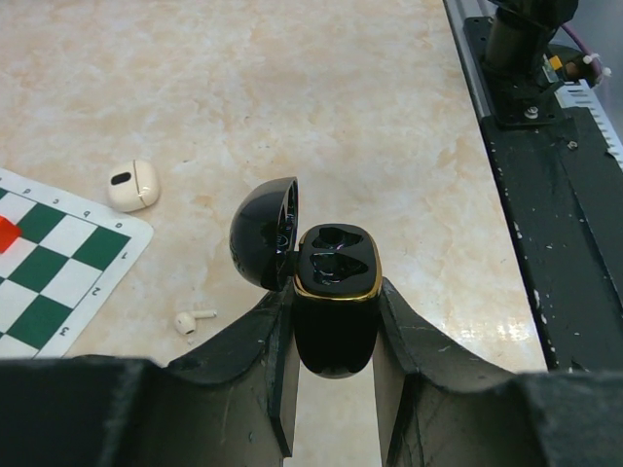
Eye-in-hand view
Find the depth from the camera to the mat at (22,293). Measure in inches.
The mat at (22,293) is at a depth of 14.2 inches.
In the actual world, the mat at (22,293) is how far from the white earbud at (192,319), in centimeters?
The real-world distance between the mat at (22,293) and the white earbud at (192,319) is approximately 15.2 centimeters.
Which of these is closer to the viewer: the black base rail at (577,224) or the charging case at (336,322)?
Between the charging case at (336,322) and the black base rail at (577,224), the nearer to the camera turns out to be the charging case.
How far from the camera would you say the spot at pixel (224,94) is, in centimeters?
Relative to the camera, the spot at pixel (224,94) sits at a depth of 48.7 centimeters.
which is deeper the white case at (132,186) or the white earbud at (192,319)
In this photo, of the white case at (132,186) and the white earbud at (192,319), the more distant one is the white case.
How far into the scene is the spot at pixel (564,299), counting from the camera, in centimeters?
Seen from the camera, the spot at pixel (564,299) lies at a depth of 31.9 centimeters.
